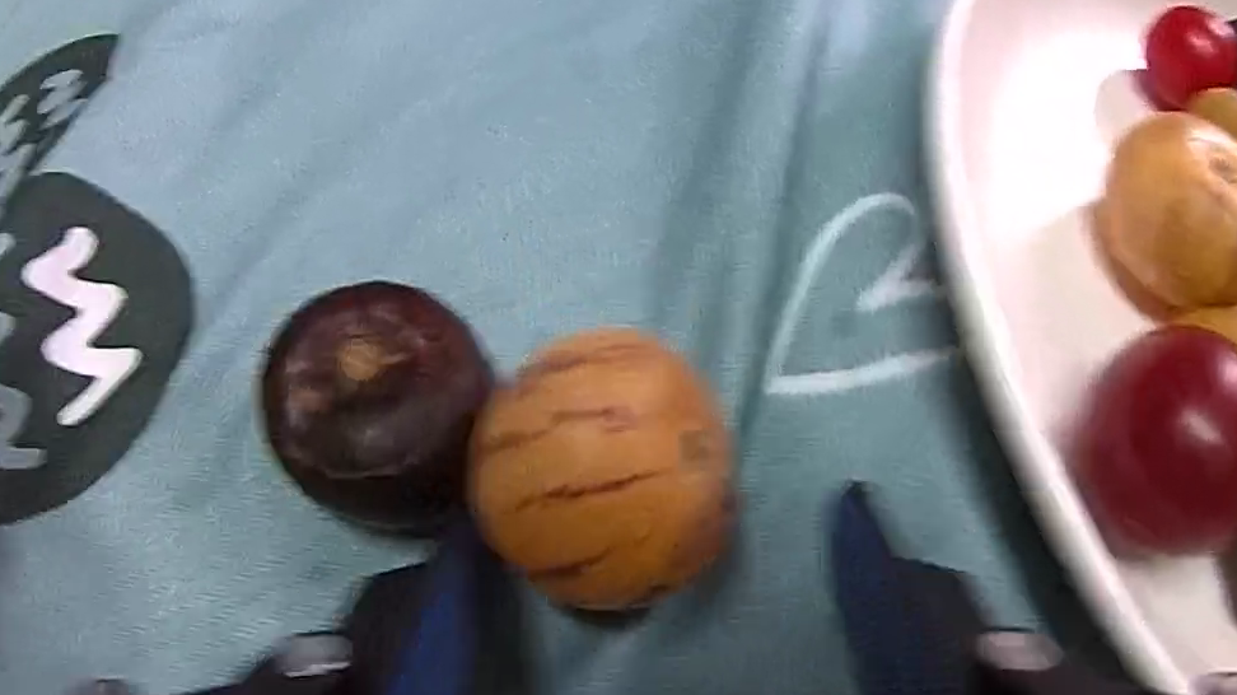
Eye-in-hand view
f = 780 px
> To get the dark purple fruit at pixel (377, 377) out of the picture by the shortest sideways route, do I slide it right or left?
A: right
B: left
B
> After spinning the image half a turn, is the small tan round fruit at pixel (1190, 217) on the left-hand side?
A: no
B: yes
B
> If the robot was trying to centre the small tan round fruit at pixel (1190, 217), did its aim overshoot to the right?
A: yes
B: no
B
